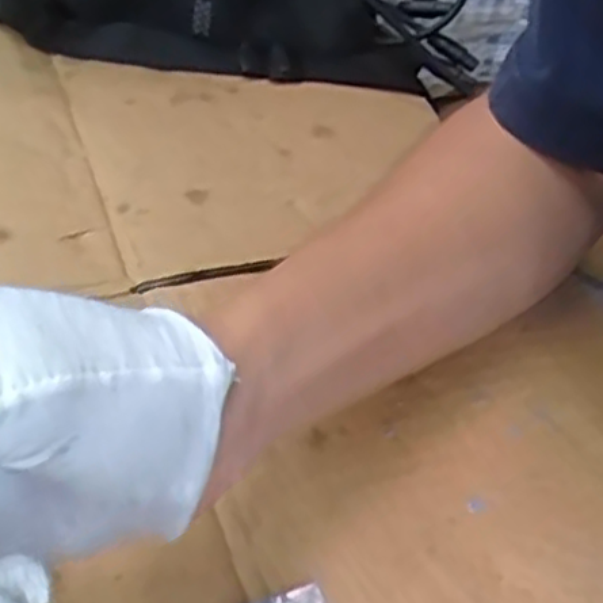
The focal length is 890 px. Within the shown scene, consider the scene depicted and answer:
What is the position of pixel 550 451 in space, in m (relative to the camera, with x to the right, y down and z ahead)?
(0.095, 0.057, 0.347)

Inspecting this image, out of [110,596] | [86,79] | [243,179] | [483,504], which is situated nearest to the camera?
[110,596]

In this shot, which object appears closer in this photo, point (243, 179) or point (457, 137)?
point (457, 137)

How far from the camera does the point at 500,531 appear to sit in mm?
317

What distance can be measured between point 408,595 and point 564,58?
0.676ft

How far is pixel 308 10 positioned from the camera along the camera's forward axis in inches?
20.92

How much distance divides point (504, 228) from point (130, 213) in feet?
0.57

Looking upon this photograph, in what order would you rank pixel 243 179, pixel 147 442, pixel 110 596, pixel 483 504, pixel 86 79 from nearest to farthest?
pixel 147 442 < pixel 110 596 < pixel 483 504 < pixel 243 179 < pixel 86 79

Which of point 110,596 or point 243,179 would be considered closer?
point 110,596

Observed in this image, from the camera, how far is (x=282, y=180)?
17.61 inches

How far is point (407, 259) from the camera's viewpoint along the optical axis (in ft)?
1.03

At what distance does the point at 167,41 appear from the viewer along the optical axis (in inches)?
20.82

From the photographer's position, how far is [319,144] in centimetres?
47.5

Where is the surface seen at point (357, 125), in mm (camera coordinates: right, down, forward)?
(31, -99, 495)

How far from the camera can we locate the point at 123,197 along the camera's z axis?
1.389 feet

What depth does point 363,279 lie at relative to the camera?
0.975 ft

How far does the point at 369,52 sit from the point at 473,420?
0.28 metres

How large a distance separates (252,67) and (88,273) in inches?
7.49

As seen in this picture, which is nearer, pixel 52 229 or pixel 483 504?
pixel 483 504

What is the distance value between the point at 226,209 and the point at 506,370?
0.15 m

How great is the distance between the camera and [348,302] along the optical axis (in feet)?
0.94

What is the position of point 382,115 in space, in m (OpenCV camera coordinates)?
(0.047, -0.107, 0.509)

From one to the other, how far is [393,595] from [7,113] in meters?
0.32
